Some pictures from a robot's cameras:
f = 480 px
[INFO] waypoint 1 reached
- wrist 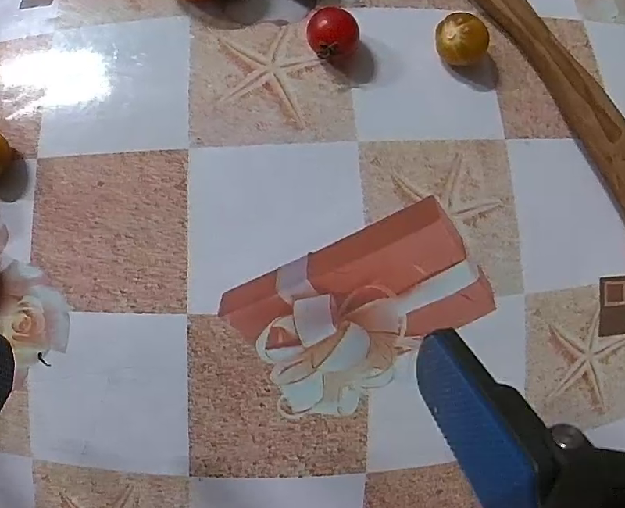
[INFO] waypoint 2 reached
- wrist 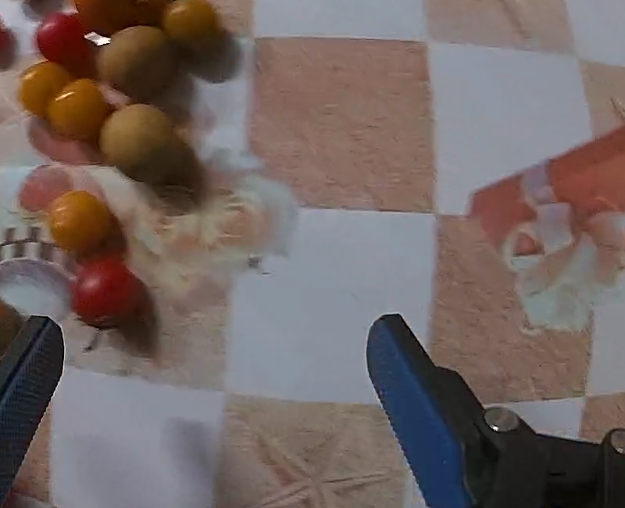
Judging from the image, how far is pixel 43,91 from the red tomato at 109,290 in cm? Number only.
8.0

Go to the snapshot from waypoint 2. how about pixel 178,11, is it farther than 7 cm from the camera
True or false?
true

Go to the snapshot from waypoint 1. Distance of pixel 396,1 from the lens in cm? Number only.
19.4

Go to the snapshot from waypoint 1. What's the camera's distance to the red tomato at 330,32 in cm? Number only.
17.2

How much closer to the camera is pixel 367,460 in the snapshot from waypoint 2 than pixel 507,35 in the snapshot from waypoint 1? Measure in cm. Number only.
4.2

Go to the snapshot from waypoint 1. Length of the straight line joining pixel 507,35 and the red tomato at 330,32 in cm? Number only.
9.1

